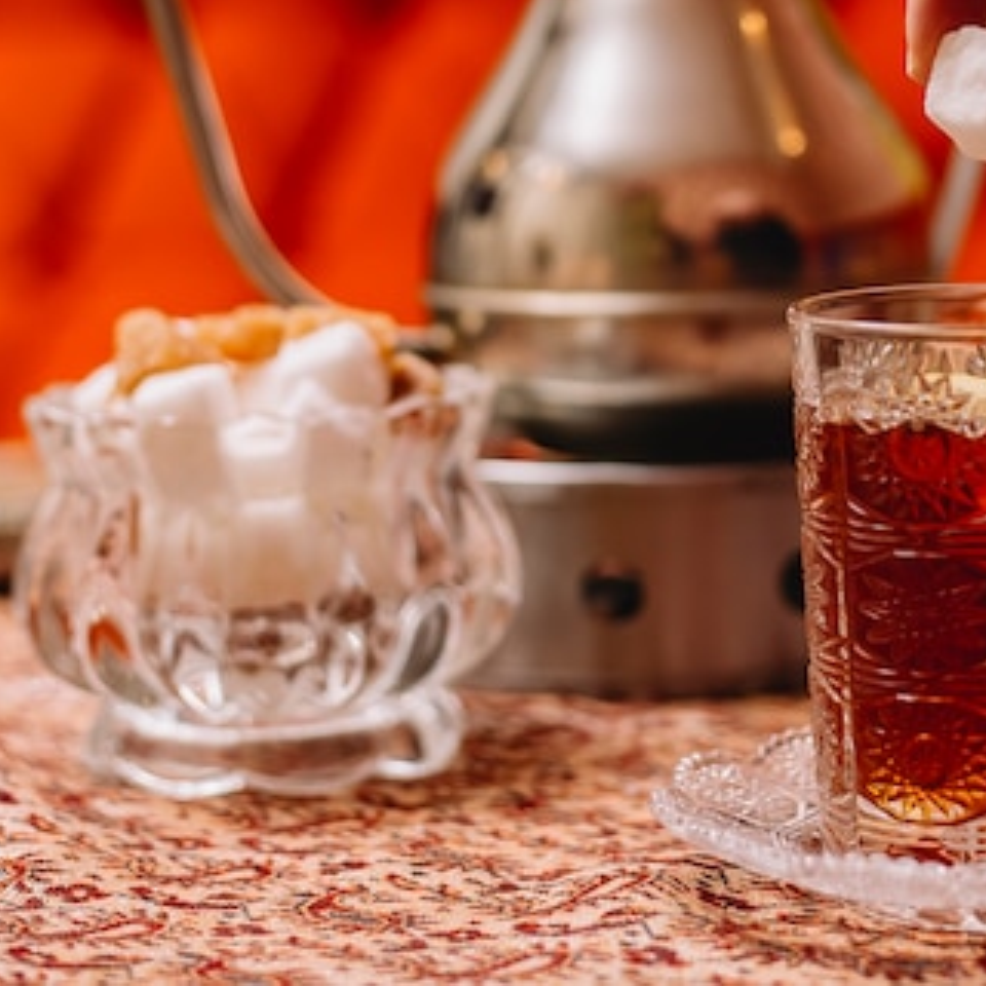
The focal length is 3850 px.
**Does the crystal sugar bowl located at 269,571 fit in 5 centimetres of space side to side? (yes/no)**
No.

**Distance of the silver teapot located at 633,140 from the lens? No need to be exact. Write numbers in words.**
Eighty-seven centimetres.

